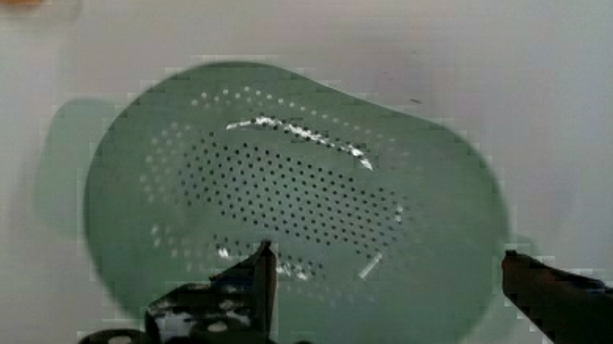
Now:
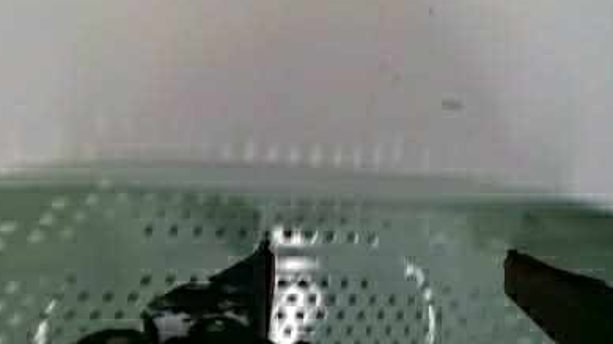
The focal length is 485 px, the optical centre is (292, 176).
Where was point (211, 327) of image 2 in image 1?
on the gripper
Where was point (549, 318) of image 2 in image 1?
on the gripper
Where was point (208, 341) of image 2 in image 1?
on the gripper
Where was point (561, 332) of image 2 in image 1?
on the gripper
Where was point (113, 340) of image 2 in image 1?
on the gripper
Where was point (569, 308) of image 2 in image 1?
on the gripper
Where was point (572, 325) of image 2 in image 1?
on the gripper
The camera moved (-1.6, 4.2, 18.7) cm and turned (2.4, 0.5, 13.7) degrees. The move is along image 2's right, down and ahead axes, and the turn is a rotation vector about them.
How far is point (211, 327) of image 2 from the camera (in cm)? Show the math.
In image 1: it moves with the camera, so can't triangulate
Depth by eye ≈ 10.0 cm
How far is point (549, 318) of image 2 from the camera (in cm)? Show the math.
In image 1: it moves with the camera, so can't triangulate
Depth by eye ≈ 14.5 cm
